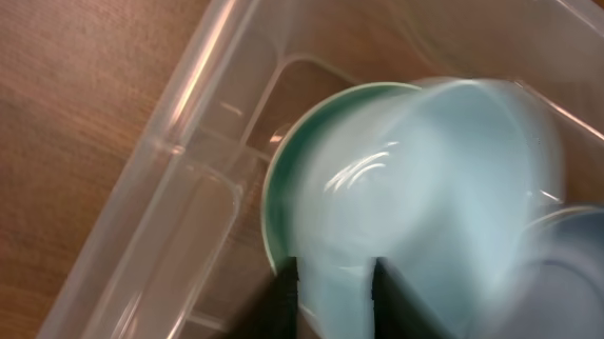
Operator: vertical distance from gripper axis to the container at <314, 28> (gripper frame) in cm? No need to be exact.
Robot: 5 up
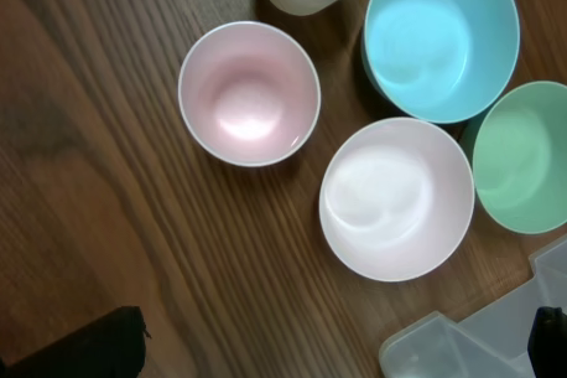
Operator: vertical distance from gripper axis to the light blue cup (gripper frame) in cm? No need to be exact.
Robot: 4 up
